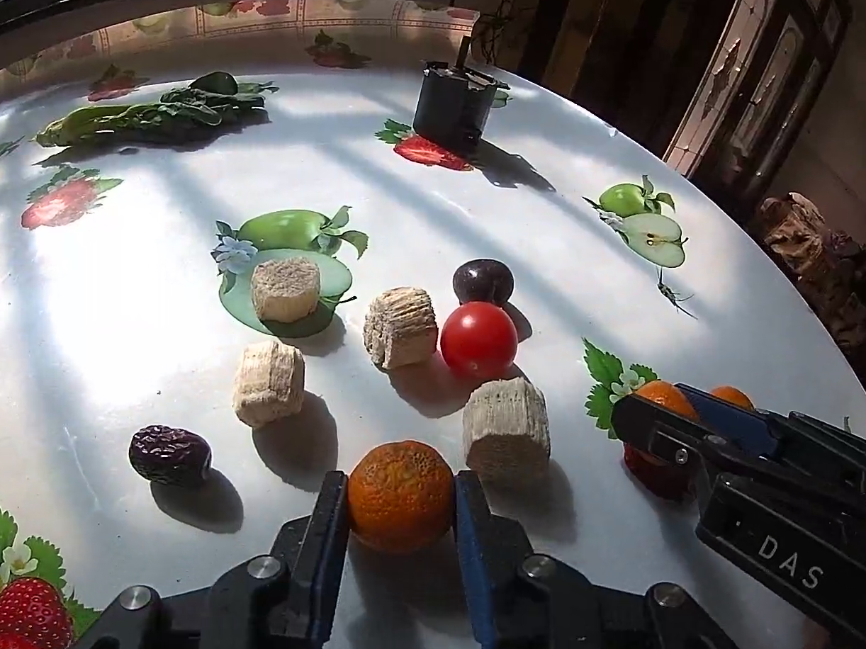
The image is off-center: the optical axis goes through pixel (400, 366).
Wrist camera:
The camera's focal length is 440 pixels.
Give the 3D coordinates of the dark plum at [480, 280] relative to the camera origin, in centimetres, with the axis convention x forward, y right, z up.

[18.0, 3.3, 3.8]

